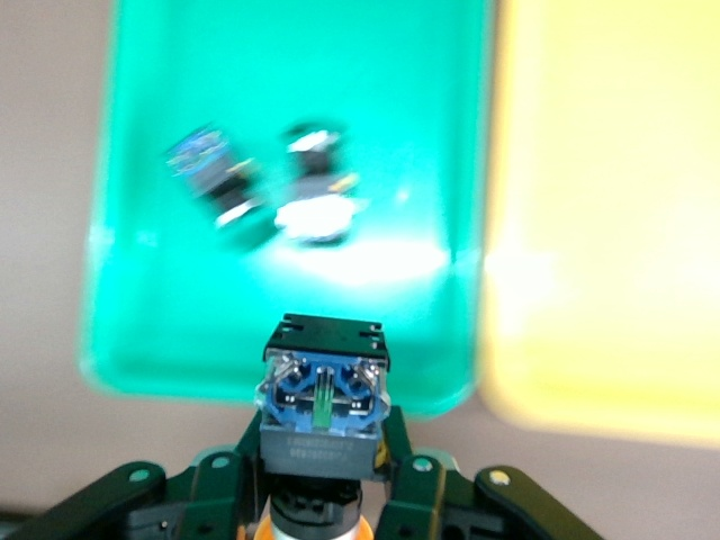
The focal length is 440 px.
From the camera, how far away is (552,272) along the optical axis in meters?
0.291

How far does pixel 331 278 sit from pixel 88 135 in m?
0.211

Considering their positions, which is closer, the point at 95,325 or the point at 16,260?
the point at 95,325

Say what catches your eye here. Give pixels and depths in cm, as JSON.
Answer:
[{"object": "button", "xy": [324, 393], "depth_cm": 12.5}]

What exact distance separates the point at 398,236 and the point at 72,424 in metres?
0.266

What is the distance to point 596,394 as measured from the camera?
0.274 meters

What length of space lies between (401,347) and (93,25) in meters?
0.330

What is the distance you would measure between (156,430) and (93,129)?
0.734 feet

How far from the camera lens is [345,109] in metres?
0.308

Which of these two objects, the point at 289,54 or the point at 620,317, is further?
the point at 289,54

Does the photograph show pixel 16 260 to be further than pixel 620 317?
Yes

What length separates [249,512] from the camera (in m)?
0.118

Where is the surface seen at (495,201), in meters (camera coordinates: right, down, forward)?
(0.085, -0.045, 0.278)

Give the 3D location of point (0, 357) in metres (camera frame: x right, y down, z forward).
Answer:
(-0.262, 0.062, 0.312)

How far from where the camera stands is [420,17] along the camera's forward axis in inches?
12.16

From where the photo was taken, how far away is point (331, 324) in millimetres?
151

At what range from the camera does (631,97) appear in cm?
29.6

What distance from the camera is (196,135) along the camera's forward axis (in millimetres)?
285
